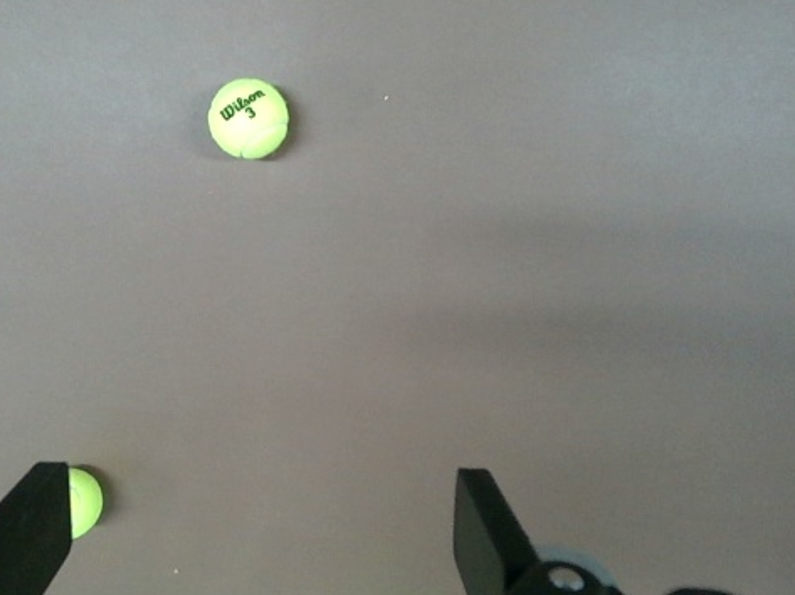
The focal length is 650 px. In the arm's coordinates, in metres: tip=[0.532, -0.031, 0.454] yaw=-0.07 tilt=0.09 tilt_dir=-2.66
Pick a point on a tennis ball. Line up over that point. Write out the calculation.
Tennis ball: pixel (249, 110)
Going straight down, the gripper lands at: (331, 259)
Error right in the image ≈ -0.063 m
Error up in the image ≈ 0.135 m
Image right, in the arm's axes = (cos(yaw), sin(yaw)) = (cos(-0.07), sin(-0.07)) = (0.998, -0.070)
Image up, in the arm's axes = (-sin(yaw), cos(yaw)) = (0.070, 0.998)
Move = error right × image right + error up × image up = -0.063 × (0.998, -0.070) + 0.135 × (0.070, 0.998) = (-0.053, 0.139) m
Goal = tip + move = (0.532, -0.031) + (-0.053, 0.139) = (0.479, 0.108) m
Length of the move = √((-0.053)² + 0.139²) = 0.149 m
Lined up before moving (within 0.02 m)? 0.149 ≥ 0.02, so no
